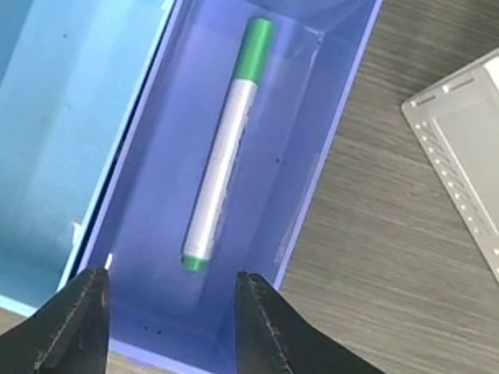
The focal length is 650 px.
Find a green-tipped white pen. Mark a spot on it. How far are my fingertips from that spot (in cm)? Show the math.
Where the fingertips would meet: at (169, 286), depth ≈ 14.9 cm
Green-tipped white pen: at (257, 37), depth ≈ 30.1 cm
Forward = object depth - fingertip depth = 30.1 - 14.9 = 15.2 cm
Right of the fingertips ≈ 3.8 cm
Down from the fingertips ≈ -9.8 cm
Total distance = √(forward² + right² + down²) = √(15.2² + 3.8² + (-9.8)²) = 18.5 cm
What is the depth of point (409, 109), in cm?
30.9
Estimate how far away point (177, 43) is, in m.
0.311
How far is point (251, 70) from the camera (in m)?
0.300
